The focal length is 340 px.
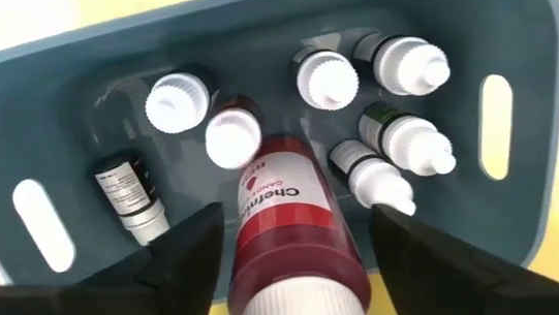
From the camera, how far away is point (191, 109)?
0.10 meters

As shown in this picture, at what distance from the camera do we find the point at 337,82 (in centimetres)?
9.5

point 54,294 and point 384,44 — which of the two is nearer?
point 54,294

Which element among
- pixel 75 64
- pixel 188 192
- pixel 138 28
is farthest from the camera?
pixel 188 192

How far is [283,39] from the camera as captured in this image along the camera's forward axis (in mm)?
130

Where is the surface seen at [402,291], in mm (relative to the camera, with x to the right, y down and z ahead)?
(31, 34, 86)

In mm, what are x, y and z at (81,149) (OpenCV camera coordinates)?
(-77, -3, 128)

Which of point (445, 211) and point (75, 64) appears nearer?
point (75, 64)

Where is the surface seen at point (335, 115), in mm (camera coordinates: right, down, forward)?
(23, -17, 140)

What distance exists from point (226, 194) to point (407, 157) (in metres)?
0.08

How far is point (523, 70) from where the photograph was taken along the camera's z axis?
90 millimetres

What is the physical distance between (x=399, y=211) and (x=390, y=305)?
0.04 metres

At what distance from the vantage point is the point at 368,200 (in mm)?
113

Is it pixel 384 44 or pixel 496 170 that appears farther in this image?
pixel 496 170

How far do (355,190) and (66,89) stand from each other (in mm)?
109

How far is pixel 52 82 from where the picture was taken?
106 millimetres

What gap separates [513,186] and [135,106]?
0.14m

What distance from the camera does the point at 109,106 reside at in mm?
133

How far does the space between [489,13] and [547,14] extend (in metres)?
0.01

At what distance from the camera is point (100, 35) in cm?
7.2

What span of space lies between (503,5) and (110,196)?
141 millimetres

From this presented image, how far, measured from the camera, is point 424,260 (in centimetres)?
7.7

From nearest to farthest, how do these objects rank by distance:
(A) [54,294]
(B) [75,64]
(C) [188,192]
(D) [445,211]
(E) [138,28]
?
(A) [54,294] < (E) [138,28] < (B) [75,64] < (D) [445,211] < (C) [188,192]
